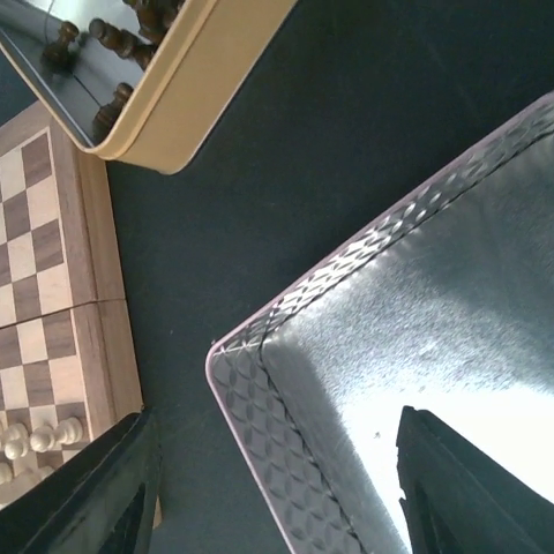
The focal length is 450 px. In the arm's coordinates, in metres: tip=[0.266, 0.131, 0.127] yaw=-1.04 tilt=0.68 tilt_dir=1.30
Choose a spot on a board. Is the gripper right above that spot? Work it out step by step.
Board: at (17, 331)
Where the gripper would land: (410, 358)
Error right in the image ≈ -0.262 m
Error up in the image ≈ 0.002 m
Image right, in the arm's axes = (cos(yaw), sin(yaw)) = (cos(-1.04), sin(-1.04)) = (0.506, -0.862)
Image up, in the arm's axes = (-sin(yaw), cos(yaw)) = (0.862, 0.506)
Move = error right * image right + error up * image up = -0.262 * (0.506, -0.862) + 0.002 * (0.862, 0.506) = (-0.131, 0.227) m
Target = tip + move = (0.266, 0.131) + (-0.131, 0.227) = (0.135, 0.358) m
Distance to move = sqrt((-0.131)^2 + 0.227^2) = 0.262 m
Lined up (within 0.02 m)? 0.262 >= 0.02, so no
